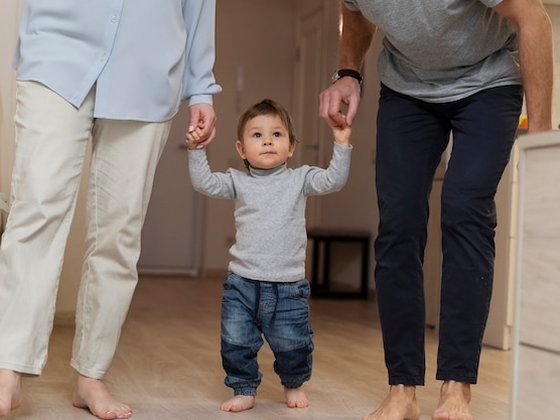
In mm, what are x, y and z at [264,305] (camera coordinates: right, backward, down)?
(-35, -2023, 216)

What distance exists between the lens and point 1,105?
9.92 feet

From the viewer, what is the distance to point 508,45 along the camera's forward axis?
1825 millimetres

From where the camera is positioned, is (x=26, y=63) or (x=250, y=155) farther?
(x=250, y=155)

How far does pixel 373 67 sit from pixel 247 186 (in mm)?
3839

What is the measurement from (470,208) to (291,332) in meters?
0.53

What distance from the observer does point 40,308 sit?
1697 mm

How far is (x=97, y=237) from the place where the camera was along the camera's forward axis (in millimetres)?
1875

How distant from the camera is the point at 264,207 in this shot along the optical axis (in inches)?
80.8

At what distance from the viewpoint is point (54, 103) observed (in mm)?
1716

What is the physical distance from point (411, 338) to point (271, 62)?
561 centimetres

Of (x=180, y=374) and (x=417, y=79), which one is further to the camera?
(x=180, y=374)

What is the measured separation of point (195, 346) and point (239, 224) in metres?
1.07

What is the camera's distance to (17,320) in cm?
167

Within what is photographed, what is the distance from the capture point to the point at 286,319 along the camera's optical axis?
2.04m

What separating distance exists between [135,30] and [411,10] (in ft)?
1.80

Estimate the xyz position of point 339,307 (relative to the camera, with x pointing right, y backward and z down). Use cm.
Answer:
(33, -492, 54)

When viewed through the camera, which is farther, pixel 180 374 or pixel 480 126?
pixel 180 374

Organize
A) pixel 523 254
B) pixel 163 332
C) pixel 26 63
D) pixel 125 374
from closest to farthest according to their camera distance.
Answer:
1. pixel 523 254
2. pixel 26 63
3. pixel 125 374
4. pixel 163 332

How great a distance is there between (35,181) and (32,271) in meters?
0.17

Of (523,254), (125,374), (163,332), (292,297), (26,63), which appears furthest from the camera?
(163,332)

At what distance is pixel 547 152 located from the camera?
3.86ft

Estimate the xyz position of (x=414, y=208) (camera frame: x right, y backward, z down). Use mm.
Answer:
(281, -1869, -2)
